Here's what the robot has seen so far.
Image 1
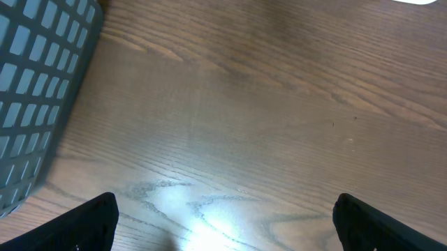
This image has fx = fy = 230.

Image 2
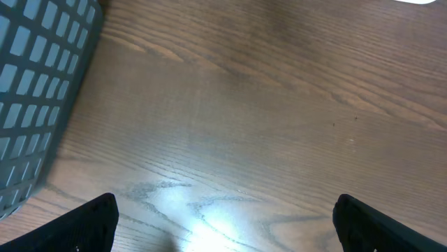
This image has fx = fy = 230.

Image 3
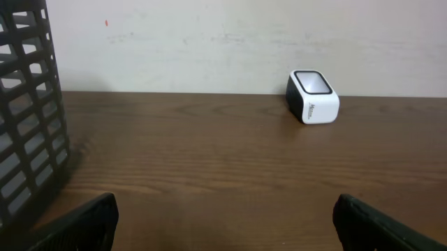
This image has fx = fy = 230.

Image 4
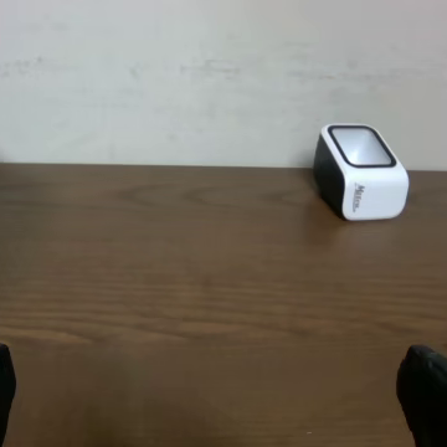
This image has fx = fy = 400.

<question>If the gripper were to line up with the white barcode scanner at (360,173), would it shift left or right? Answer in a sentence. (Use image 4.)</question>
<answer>The white barcode scanner at (360,173) lies to the gripper's right.</answer>
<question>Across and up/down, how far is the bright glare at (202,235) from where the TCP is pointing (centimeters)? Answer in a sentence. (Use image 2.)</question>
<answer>Aiming the tool tip at the bright glare at (202,235) without moving forward requires 3.6 cm to the left and 24.2 cm down.</answer>
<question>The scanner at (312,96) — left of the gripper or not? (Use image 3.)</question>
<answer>Nope</answer>
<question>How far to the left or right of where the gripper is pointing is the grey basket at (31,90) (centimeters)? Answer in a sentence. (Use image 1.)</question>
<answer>The lateral offset of the grey basket at (31,90) from the gripper fingertips is 20.9 cm to the left.</answer>
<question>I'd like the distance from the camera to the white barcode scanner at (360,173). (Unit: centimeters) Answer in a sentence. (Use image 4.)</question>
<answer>From the lens, the white barcode scanner at (360,173) is about 48.0 cm away.</answer>
